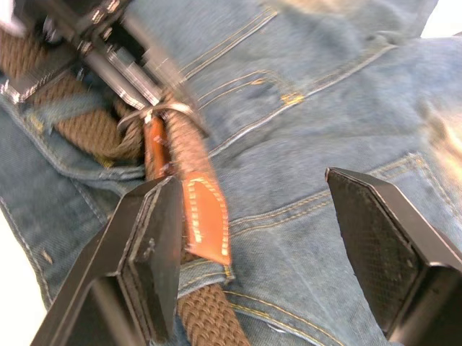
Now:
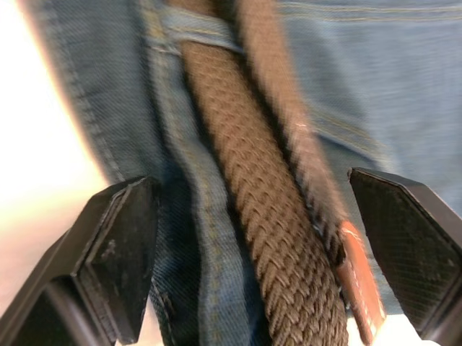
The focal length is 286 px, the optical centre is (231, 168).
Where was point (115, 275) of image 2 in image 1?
on the gripper
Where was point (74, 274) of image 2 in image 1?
on the gripper
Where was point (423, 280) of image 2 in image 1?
on the gripper
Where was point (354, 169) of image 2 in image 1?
on the gripper
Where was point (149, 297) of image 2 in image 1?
on the gripper
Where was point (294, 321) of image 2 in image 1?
out of view
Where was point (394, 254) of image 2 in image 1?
on the gripper
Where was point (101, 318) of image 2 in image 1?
on the gripper
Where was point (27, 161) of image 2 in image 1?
out of view
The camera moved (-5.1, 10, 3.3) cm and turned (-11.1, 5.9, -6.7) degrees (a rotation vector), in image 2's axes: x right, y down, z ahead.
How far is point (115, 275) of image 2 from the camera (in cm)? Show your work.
Same point in image 1: it moves with the camera, so can't triangulate
Depth by eye ~ 6.4 cm
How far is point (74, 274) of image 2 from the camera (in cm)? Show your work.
Same point in image 1: it moves with the camera, so can't triangulate
Depth by eye ~ 5.5 cm
